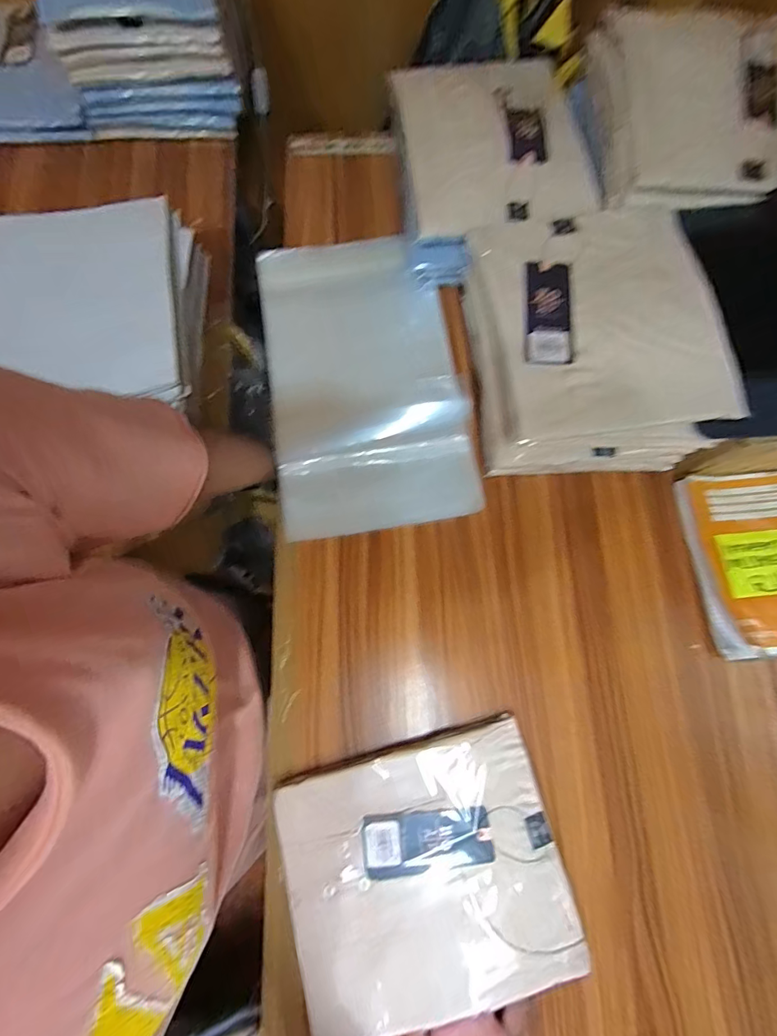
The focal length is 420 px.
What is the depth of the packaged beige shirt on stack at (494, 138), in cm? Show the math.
Edge pixels: (399, 160), (582, 138)
Actual size ≈ 21.7 cm
Size in pixels = √((582 - 399)² + (160 - 138)²) = 184 px
Depth = focal length × actual size / size in pixels = 420 × 21.7 / 184 = 49.5 cm
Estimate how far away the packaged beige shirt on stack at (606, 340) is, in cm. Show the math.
Edge pixels: (467, 330), (727, 330)
Actual size ≈ 25.4 cm
Size in pixels = 727 - 467 = 260 px
Depth = focal length × actual size / size in pixels = 420 × 25.4 / 260 = 41.0 cm
